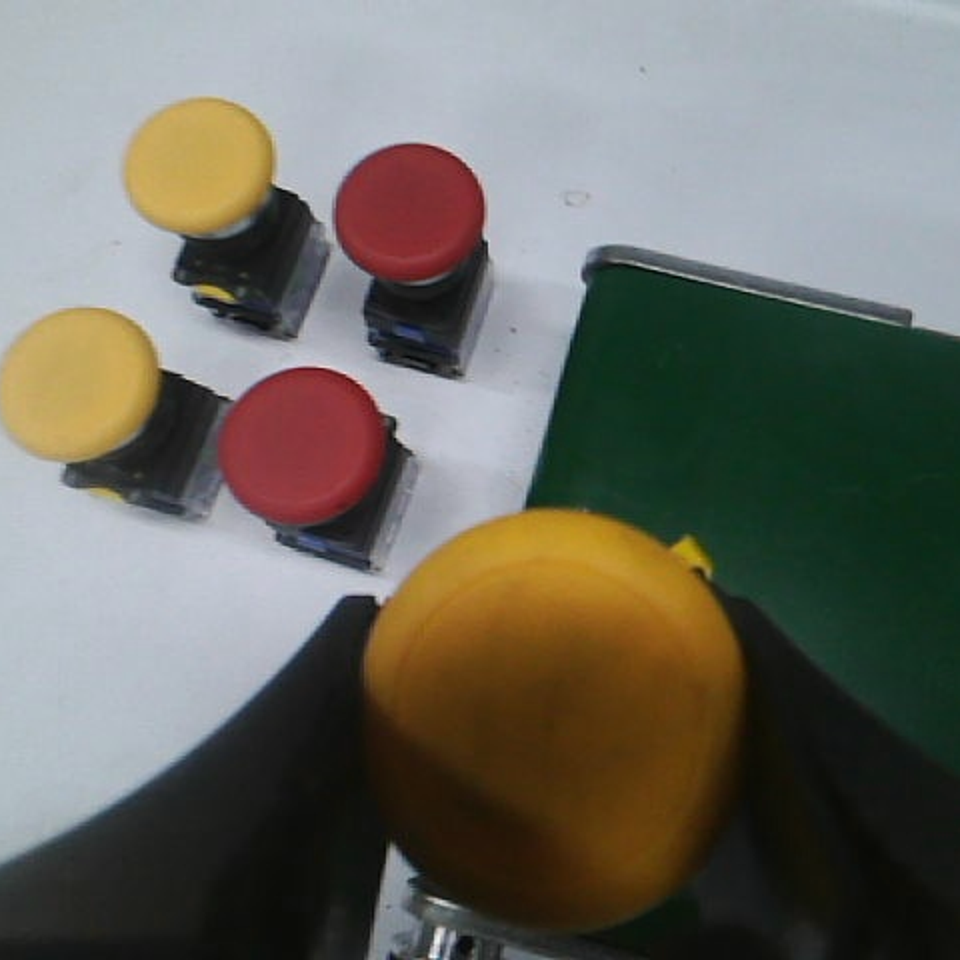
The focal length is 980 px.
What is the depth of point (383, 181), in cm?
24.7
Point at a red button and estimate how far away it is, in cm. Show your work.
Pixel: (411, 201)
Opposite edges: (335, 213), (485, 213)
Apparent size = 485 − 335 = 150 px
Actual size ≈ 3.7 cm
Distance = focal length × actual size ÷ apparent size = 980 × 3.7 ÷ 150 = 24.2 cm
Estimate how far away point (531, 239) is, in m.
0.324
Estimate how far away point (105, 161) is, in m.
0.332
